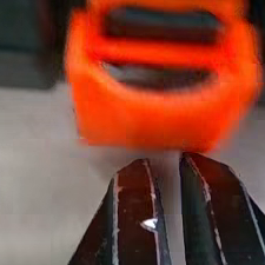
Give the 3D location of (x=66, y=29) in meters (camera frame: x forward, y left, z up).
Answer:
(0.087, 0.012, 0.020)

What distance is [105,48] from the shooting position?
7.5cm

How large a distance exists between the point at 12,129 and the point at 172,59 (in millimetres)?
44

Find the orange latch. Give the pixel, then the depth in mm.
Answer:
(162, 61), 78 mm

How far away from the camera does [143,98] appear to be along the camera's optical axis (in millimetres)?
76

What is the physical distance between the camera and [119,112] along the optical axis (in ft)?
0.265

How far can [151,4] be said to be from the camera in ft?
0.244

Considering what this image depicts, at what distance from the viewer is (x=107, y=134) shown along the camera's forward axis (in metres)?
0.089

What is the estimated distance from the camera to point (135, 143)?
0.090 m

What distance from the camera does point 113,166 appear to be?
10.1 cm

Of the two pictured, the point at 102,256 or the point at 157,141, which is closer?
the point at 102,256

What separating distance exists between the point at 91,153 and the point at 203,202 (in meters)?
0.034

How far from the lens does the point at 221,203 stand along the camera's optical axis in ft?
0.242

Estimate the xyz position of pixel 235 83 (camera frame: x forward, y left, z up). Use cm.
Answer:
(7.6, -1.6, 0.8)

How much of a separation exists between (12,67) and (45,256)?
0.124 feet
